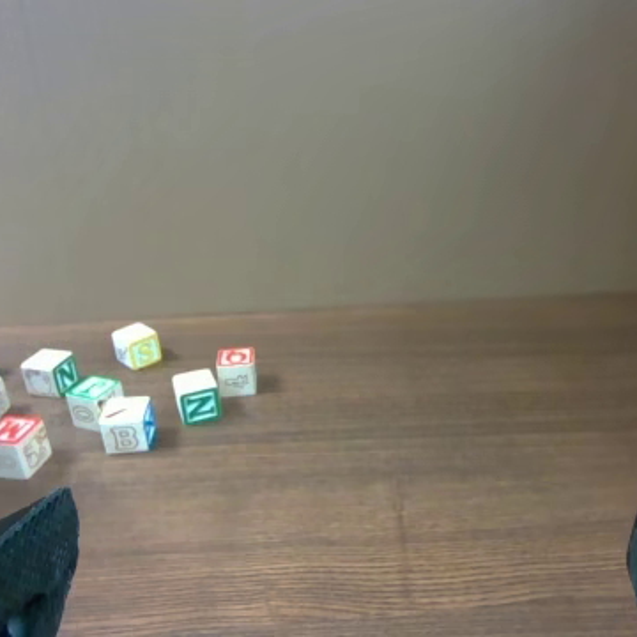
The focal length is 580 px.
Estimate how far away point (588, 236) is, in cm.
63.0
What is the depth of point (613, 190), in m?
0.609
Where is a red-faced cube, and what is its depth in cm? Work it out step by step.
Position in the image: (15, 445)
Edges: (15, 416), (15, 478)
Size in the image = 478 - 416 = 62 px
Physical size ~ 4.2 cm
Distance = focal length * physical size / size in the image = 580 * 4.2 / 62 = 39.3 cm
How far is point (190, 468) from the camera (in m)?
0.398
